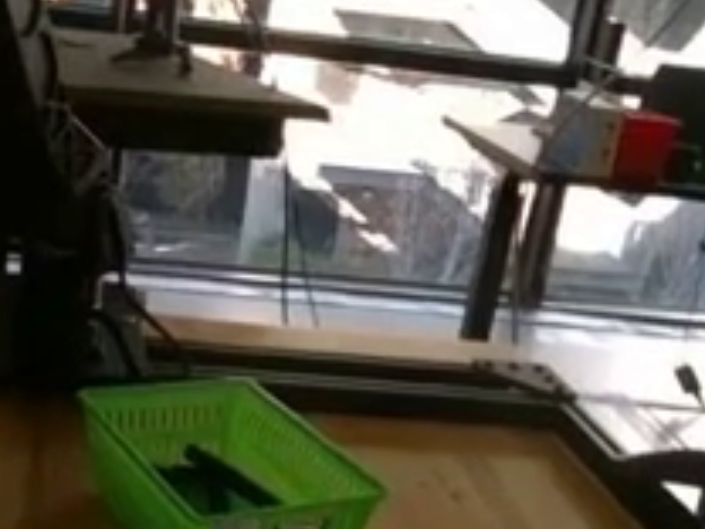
In this picture, how far from the camera is point (x=506, y=25)?
About 12.1 feet from the camera.
What depth does the camera see point (x=391, y=35) at?
Roughly 11.9 feet from the viewpoint.
Is point (x=350, y=25) less than 20 feet away from where the picture was taken?
Yes.
What's the camera depth reading for point (x=137, y=296)?
Somewhere near 2.6 feet.
